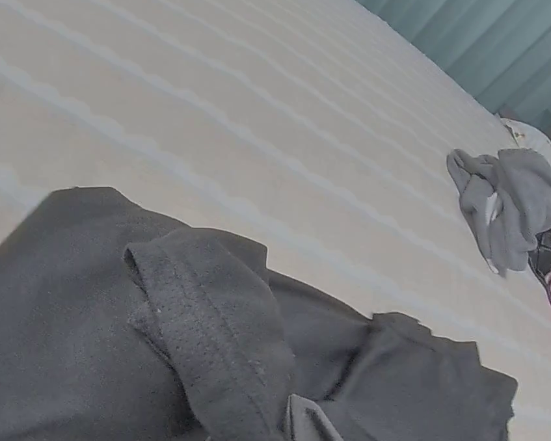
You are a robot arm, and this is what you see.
Not the pixel distance, the real one: how far is the spot at (430,131) from the spot at (346,402)? [metres] No need to be exact. Tell me briefly.
approx 0.52 metres
How far into the scene is the spot at (419,290), counting from the camera? [metres] No need to be exact. Tell me briefly.
Its depth is about 0.29 metres.
Is the spot at (278,21) nearer than 0.3 metres to the camera or not? True or false?
false
Which is closer to the camera if you compare the spot at (250,125) and the spot at (160,197)? Tell me briefly.
That's the spot at (160,197).
how far the spot at (160,197) from the spot at (278,21)
[metres] No need to be exact. Tell me briefly.
Around 0.41 metres, point to point.
Find the depth of the spot at (430,131). [metres] No need to be exact. Tell me briefly.
That's 0.56 metres.
